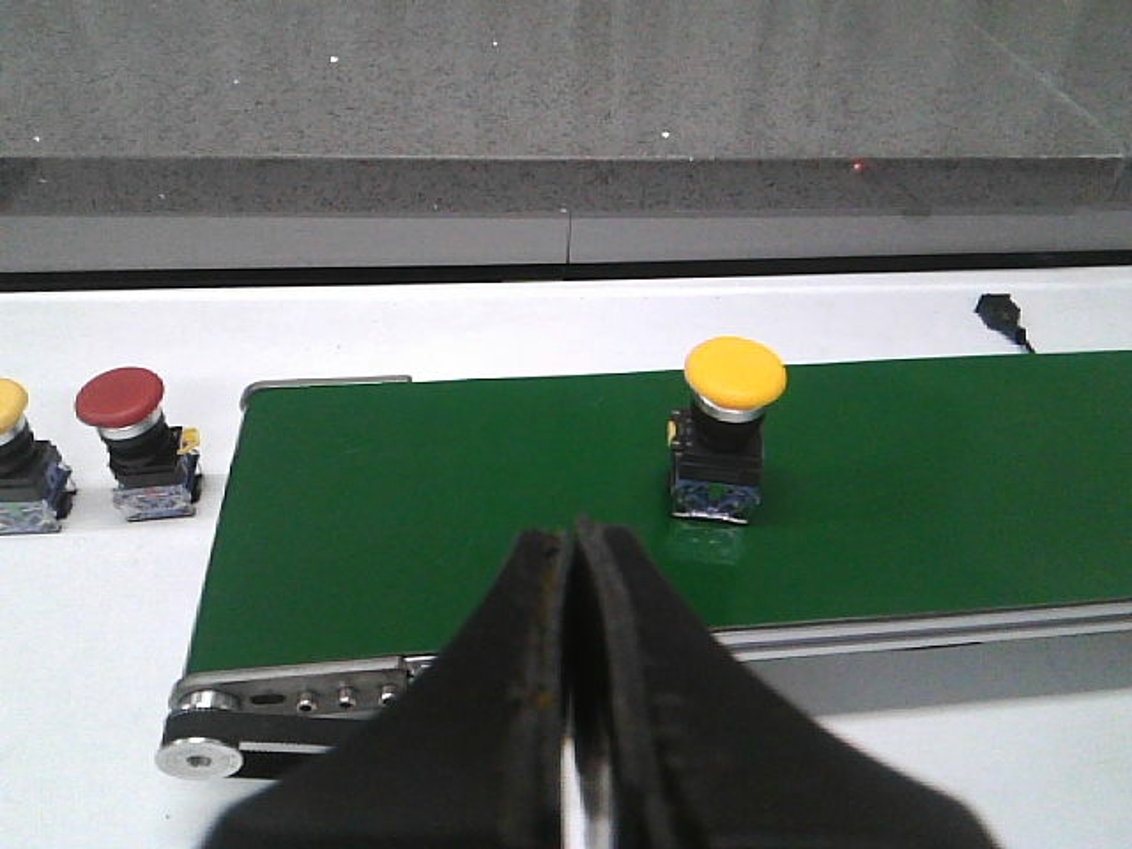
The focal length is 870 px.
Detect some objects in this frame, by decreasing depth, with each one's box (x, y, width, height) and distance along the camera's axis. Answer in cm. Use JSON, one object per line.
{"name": "black plastic clip", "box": [975, 294, 60, 60], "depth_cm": 58.9}
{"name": "red-topped black bottle", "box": [74, 368, 128, 152], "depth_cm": 42.0}
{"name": "green board", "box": [187, 352, 945, 320], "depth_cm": 36.0}
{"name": "yellow-topped black bottle", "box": [669, 336, 118, 188], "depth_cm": 34.8}

